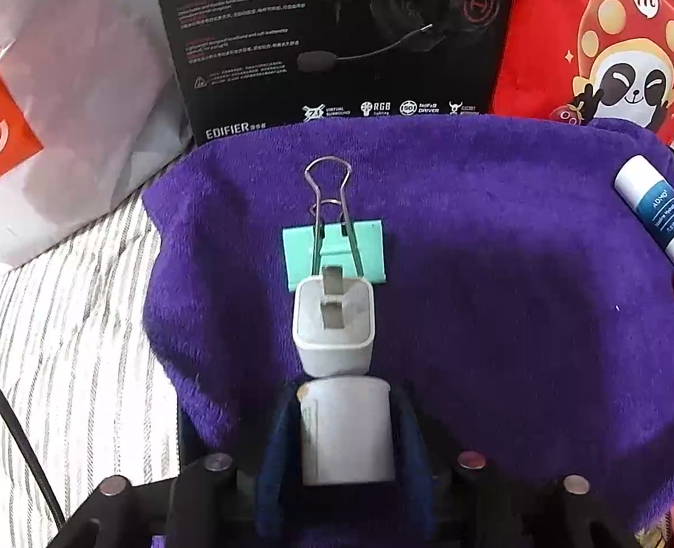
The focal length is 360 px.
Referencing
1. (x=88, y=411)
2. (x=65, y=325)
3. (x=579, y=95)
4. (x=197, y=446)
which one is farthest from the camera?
(x=579, y=95)

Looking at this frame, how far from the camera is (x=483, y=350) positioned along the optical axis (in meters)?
0.133

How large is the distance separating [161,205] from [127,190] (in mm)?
75

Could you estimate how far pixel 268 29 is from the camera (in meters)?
0.163

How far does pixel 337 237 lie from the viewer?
145 millimetres

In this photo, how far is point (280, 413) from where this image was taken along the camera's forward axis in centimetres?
9.5

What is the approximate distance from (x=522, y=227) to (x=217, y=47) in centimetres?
19.7

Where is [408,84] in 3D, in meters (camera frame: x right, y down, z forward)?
(0.045, -0.124, 0.205)

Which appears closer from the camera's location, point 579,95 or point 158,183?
point 158,183

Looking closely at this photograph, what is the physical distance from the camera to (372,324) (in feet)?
0.365

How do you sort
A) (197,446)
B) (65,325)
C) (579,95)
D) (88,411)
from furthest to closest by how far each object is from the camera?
(579,95) → (65,325) → (88,411) → (197,446)

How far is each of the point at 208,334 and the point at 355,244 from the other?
0.226 ft

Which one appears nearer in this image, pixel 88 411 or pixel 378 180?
pixel 88 411

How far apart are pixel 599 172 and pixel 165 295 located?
0.272 metres

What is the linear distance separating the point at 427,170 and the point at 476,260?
0.060 metres

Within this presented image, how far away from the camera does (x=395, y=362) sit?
0.431ft

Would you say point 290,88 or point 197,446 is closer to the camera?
point 197,446

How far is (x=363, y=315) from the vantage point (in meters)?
0.113

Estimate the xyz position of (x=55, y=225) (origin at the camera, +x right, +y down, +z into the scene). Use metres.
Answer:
(-0.173, -0.034, 0.167)

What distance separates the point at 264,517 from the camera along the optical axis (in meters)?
0.063

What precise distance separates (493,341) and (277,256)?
102 millimetres

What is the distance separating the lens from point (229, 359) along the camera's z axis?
0.376 feet

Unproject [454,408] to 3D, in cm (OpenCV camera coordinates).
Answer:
(4.4, 4.9, 11.9)
